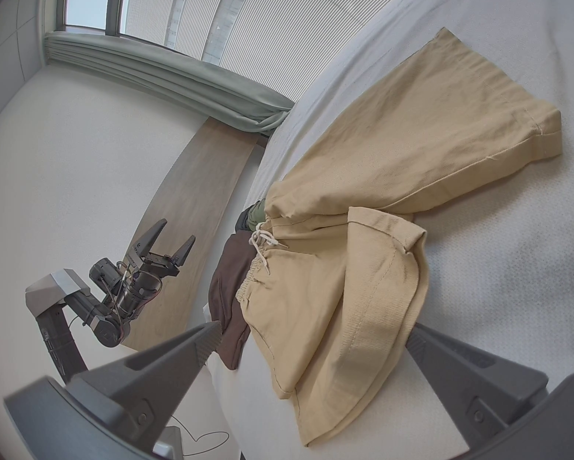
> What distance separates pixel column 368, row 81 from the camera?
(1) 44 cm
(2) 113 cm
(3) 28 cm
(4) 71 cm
(3)
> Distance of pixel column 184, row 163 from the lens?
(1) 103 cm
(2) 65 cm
(1)
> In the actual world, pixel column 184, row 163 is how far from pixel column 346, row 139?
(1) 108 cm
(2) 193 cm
(1)
